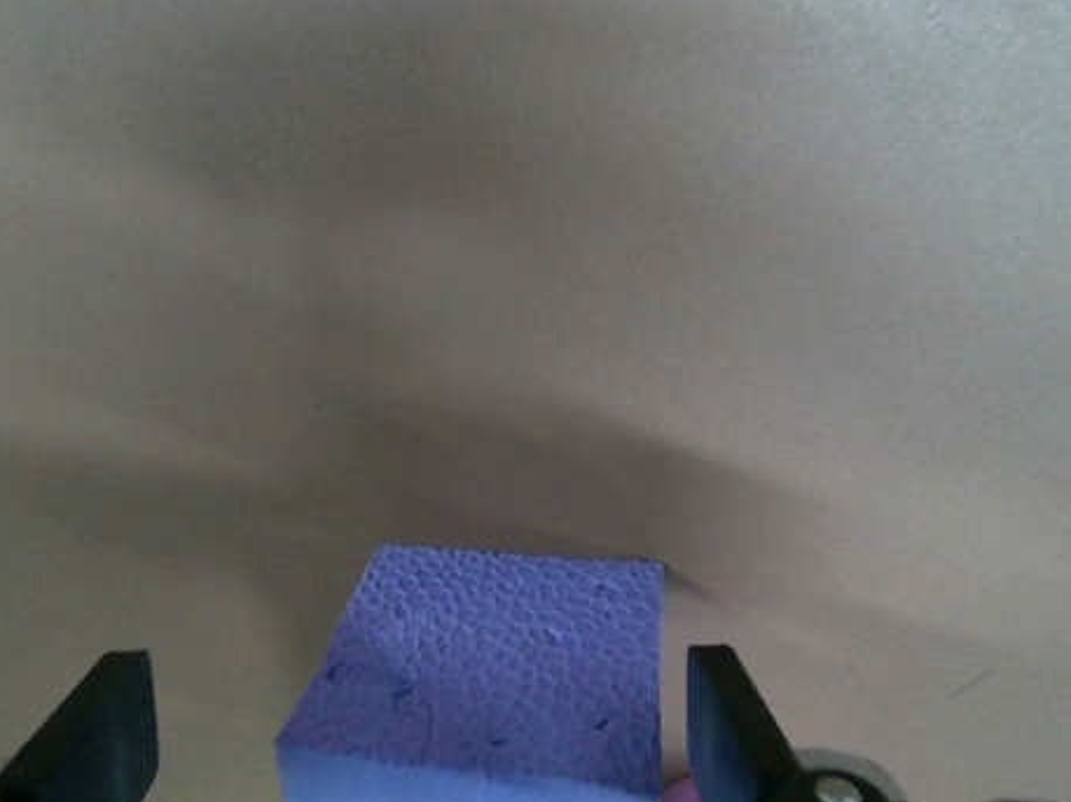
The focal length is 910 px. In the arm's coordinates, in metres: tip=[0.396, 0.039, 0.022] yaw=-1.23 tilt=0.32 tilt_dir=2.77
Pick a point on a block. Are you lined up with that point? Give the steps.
Block: at (468, 744)
Where the gripper would land: (423, 662)
Error right in the picture ≈ 0.014 m
Error up in the picture ≈ 0.008 m (measured parallel to the ground, though from here the point appears below the landing spot)
Picture right, in the arm's axes = (cos(yaw), sin(yaw)) = (cos(-1.23), sin(-1.23)) = (0.334, -0.942)
Picture up, in the arm's axes = (-sin(yaw), cos(yaw)) = (0.942, 0.334)
Move = error right × picture right + error up × picture up = 0.014 × (0.334, -0.942) + 0.008 × (0.942, 0.334) = (0.012, -0.011) m
Target = tip + move = (0.396, 0.039) + (0.012, -0.011) = (0.408, 0.028) m
Distance to move = √(0.012² + (-0.011)²) = 0.016 m
Lined up (within 0.02 m)? 0.016 < 0.02, so yes
